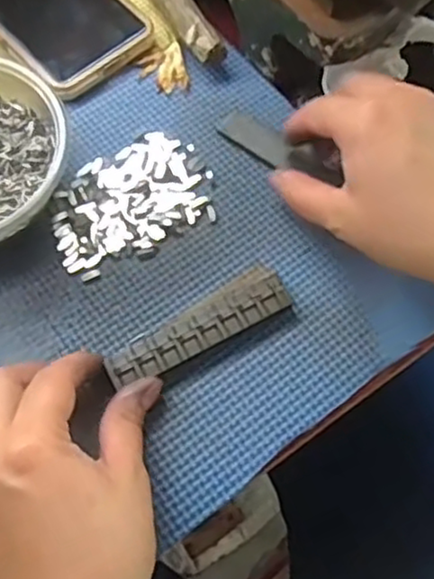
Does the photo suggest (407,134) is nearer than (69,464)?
No

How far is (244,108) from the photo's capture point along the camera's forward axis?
0.42 meters

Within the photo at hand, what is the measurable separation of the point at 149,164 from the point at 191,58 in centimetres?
7.8

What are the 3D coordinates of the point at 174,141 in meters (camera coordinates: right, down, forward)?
(-0.025, -0.085, 0.399)

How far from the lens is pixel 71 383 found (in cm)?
30.2

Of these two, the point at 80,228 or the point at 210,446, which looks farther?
the point at 80,228

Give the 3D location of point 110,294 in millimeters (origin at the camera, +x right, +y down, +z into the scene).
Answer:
(-56, 3, 362)

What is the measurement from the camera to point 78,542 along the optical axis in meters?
0.26

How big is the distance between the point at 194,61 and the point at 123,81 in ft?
0.15

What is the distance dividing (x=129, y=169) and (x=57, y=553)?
0.698 ft

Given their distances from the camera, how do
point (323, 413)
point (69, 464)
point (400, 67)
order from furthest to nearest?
point (400, 67), point (323, 413), point (69, 464)

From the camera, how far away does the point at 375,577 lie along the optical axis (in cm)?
44.1

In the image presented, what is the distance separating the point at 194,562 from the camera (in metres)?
1.01

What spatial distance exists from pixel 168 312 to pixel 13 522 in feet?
0.44

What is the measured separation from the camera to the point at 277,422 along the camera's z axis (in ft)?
1.12

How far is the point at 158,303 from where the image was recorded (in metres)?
0.36

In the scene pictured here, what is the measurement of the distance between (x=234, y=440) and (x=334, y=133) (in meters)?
0.15

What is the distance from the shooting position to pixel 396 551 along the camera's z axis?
0.44 meters

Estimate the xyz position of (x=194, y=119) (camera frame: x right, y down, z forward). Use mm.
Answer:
(-14, -100, 410)

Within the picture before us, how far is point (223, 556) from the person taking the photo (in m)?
1.02

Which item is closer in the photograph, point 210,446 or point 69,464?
point 69,464

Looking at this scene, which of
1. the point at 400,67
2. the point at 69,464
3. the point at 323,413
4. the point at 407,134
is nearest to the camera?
the point at 69,464

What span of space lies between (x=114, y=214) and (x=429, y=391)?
236mm
